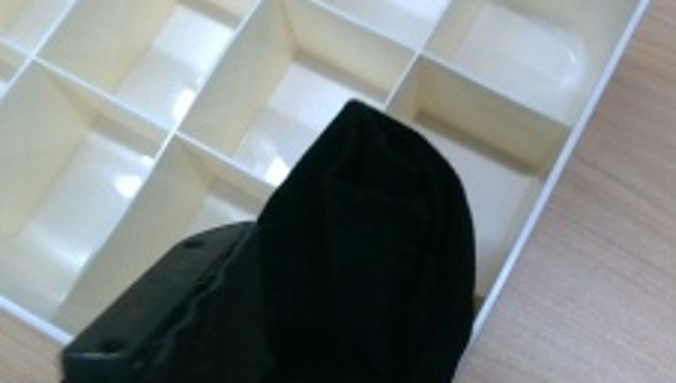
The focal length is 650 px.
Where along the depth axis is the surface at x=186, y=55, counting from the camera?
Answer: About 28.5 cm.
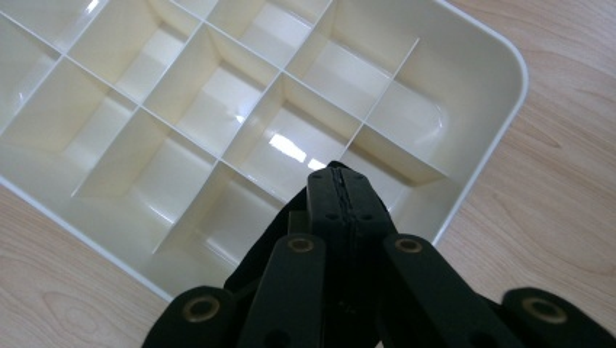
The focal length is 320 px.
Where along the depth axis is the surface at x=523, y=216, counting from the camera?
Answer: About 22.4 cm.
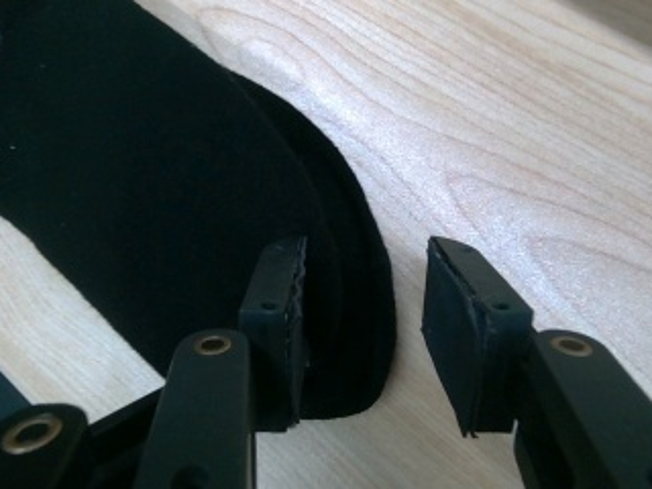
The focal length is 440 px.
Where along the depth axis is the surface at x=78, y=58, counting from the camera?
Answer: About 13.8 cm.
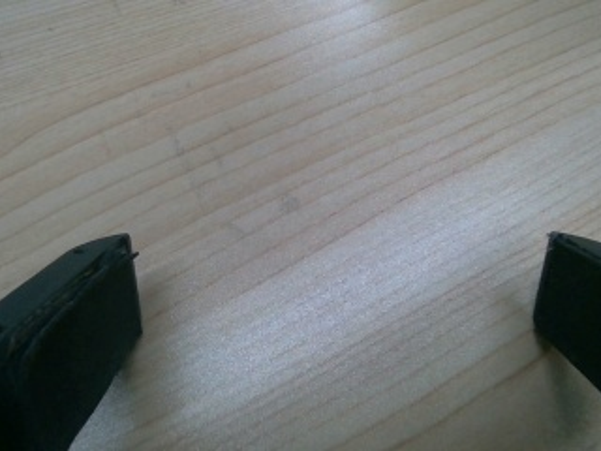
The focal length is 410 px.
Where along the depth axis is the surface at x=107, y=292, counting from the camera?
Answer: About 7.2 cm.
